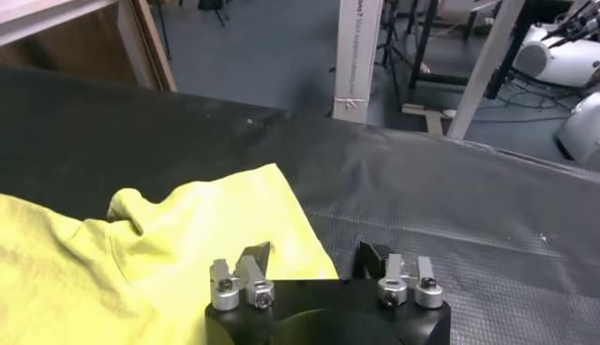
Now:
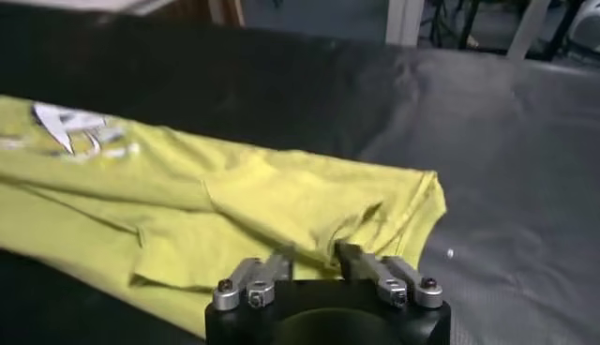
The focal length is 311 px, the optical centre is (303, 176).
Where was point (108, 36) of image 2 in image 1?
out of view
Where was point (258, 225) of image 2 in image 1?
out of view
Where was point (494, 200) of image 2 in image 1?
out of view
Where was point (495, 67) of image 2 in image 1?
[501, 173]
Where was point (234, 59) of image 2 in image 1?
[81, 153]
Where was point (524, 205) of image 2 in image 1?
out of view
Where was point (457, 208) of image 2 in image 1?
out of view
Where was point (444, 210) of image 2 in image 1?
out of view
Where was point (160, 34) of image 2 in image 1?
out of view
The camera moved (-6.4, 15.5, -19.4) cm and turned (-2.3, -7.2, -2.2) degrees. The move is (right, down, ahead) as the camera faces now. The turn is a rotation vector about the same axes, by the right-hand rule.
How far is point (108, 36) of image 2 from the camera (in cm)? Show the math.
In image 1: out of view, so can't triangulate
Depth ≈ 63.1 cm
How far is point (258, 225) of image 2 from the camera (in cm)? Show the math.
In image 1: out of view, so can't triangulate
Depth ≈ 26.9 cm
